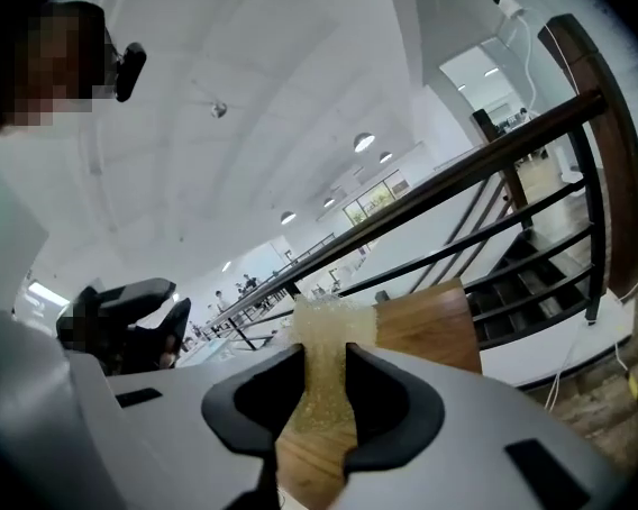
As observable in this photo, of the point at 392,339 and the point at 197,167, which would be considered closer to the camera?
the point at 392,339

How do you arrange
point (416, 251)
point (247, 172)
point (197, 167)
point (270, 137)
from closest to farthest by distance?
1. point (416, 251)
2. point (197, 167)
3. point (270, 137)
4. point (247, 172)

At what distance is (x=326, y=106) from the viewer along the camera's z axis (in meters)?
3.15

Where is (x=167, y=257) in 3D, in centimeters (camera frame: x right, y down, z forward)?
(-420.1, 3.9, 386.6)

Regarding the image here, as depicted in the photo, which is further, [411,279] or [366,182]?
[366,182]

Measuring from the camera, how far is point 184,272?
14.771 ft

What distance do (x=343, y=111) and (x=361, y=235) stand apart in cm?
451.2

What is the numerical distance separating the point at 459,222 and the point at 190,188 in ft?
15.51

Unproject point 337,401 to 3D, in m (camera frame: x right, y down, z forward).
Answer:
(0.012, 0.097, 0.090)

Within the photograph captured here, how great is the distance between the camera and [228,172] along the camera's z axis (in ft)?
11.34

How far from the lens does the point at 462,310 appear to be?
31.6 cm

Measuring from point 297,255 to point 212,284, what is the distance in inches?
126.29

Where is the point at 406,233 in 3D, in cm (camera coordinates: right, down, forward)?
(108.8, -28.2, 198.1)

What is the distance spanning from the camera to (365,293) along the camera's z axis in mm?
2569

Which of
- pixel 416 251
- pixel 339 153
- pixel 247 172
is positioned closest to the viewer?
pixel 416 251

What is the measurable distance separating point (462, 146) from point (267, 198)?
525.1 centimetres

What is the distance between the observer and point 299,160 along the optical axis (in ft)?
14.82

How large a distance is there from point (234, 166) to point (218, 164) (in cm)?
39.8

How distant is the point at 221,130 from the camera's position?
246.4 cm

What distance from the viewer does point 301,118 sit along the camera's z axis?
126.36 inches

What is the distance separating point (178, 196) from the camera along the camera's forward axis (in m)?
2.99

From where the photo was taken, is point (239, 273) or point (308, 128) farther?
point (239, 273)

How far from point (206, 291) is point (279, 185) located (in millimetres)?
4176
